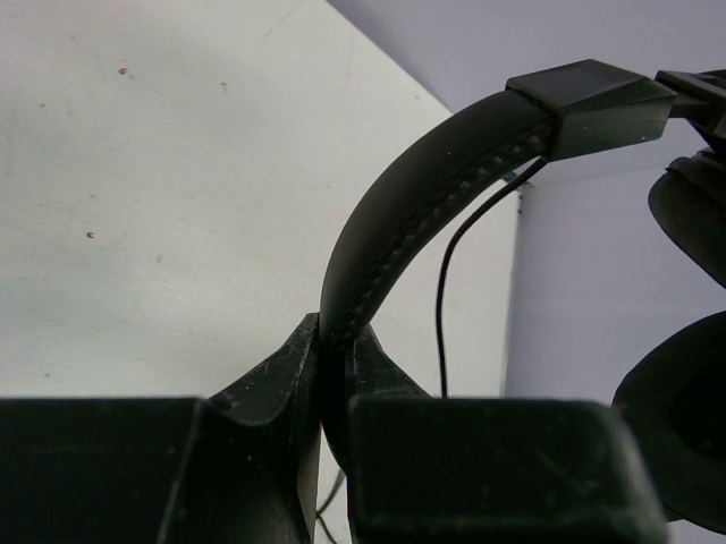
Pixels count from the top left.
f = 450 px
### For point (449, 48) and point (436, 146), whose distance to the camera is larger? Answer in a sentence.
Ranking point (449, 48) and point (436, 146) by depth, the farther comes out as point (449, 48).

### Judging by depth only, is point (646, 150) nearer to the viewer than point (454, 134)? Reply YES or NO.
NO

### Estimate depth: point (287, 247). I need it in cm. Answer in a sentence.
Point (287, 247) has a depth from the camera of 47.2 cm.

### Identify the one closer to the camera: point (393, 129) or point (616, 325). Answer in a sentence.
Of point (616, 325) and point (393, 129), the one nearer the lens is point (393, 129).

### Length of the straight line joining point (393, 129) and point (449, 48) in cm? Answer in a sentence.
The real-world distance between point (393, 129) and point (449, 48) is approximately 12.5 cm.

